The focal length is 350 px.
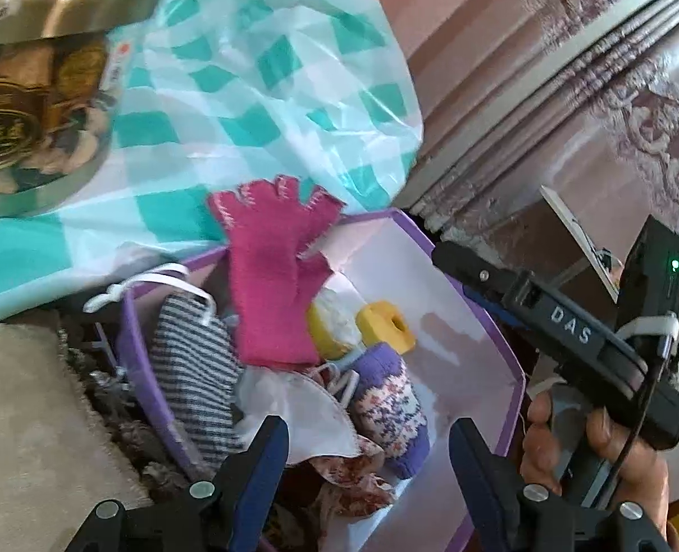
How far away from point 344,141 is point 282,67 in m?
0.123

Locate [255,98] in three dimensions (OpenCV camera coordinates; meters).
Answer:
(-0.092, -0.194, 0.333)

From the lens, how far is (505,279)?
158 millimetres

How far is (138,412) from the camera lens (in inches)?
7.47

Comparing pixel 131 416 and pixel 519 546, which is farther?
pixel 131 416

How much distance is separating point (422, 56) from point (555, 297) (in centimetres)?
88.9

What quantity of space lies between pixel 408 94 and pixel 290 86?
15.3 centimetres

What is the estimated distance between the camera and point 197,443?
146 mm

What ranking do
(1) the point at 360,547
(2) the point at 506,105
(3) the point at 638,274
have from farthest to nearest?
1. (2) the point at 506,105
2. (1) the point at 360,547
3. (3) the point at 638,274

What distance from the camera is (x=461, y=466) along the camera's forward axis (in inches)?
3.56

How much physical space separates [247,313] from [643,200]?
182.7cm

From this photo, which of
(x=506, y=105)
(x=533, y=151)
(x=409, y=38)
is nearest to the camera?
(x=409, y=38)

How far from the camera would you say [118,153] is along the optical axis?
0.215m

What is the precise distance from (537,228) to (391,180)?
1454 millimetres

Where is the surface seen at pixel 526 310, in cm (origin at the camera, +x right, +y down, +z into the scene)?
(8.1, 1.3, 13.4)

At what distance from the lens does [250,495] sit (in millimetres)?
72

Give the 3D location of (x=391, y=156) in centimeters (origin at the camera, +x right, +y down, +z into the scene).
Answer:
(6.2, -14.9, 41.0)

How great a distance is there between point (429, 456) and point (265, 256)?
27.3 cm

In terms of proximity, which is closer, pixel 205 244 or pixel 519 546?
pixel 519 546

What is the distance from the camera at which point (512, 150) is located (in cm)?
137.4

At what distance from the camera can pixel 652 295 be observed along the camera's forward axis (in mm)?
118

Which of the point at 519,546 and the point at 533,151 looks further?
the point at 533,151

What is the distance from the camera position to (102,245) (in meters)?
0.163
